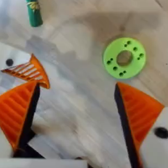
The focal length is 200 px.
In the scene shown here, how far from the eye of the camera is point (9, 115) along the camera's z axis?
0.136 m

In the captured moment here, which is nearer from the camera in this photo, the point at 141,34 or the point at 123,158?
the point at 141,34

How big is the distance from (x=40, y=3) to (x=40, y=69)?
19.5 centimetres

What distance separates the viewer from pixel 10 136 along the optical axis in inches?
4.68

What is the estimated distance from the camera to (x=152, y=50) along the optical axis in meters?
0.449

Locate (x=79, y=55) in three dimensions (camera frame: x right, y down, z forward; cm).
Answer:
(-1.1, -6.4, 45.3)

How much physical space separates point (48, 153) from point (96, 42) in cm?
31.3

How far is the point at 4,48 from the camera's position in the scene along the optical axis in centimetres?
27.7

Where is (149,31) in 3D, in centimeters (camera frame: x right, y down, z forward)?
(13.6, -11.2, 43.7)

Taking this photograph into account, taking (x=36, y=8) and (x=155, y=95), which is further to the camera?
(x=155, y=95)

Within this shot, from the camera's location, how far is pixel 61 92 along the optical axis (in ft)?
1.570

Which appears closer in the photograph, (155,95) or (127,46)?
(127,46)

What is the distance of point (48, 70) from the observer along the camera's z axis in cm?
46.4

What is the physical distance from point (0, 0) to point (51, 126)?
313mm

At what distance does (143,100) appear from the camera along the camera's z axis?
0.154 m

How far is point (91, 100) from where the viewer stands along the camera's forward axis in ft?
1.588

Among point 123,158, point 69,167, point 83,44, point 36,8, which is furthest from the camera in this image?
point 123,158

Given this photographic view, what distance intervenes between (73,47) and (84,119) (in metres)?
0.176

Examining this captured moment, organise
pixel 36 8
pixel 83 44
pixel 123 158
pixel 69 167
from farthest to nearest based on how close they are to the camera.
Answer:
pixel 123 158 → pixel 83 44 → pixel 36 8 → pixel 69 167

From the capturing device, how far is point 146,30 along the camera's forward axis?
437 mm

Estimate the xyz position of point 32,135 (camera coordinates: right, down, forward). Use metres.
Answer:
(-0.131, 0.131, 0.509)

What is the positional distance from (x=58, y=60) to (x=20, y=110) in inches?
12.72

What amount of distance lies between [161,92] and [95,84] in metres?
0.152
